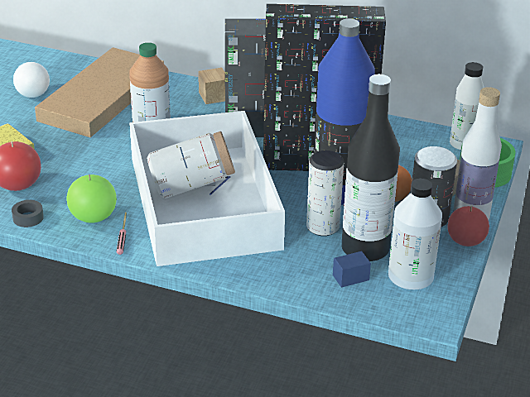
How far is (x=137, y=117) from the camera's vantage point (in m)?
1.99

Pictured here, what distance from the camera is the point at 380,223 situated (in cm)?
168.2

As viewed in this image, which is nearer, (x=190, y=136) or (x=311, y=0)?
(x=190, y=136)

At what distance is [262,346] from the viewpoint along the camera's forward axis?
2483 mm

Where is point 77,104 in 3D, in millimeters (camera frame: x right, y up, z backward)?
(-341, 171, -2024)

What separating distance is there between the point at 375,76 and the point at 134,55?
0.73 metres

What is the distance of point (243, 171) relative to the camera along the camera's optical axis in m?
1.91

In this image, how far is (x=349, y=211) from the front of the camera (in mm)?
1684

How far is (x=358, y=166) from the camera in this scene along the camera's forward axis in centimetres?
162.7

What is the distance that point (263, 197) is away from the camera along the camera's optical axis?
1.82 m

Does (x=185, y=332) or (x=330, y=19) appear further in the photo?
(x=185, y=332)

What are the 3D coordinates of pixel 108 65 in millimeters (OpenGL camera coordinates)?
(-300, 256, -2142)

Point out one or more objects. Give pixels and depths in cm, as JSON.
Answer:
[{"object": "can", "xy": [325, 193], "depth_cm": 171.7}, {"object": "jar", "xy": [190, 165], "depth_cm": 178.2}]

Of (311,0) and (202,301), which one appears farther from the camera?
(202,301)

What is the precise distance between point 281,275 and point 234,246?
8.6 centimetres

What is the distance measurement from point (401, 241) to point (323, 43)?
358 mm

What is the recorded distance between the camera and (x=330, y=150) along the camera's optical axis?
5.849 feet

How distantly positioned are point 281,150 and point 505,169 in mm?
378
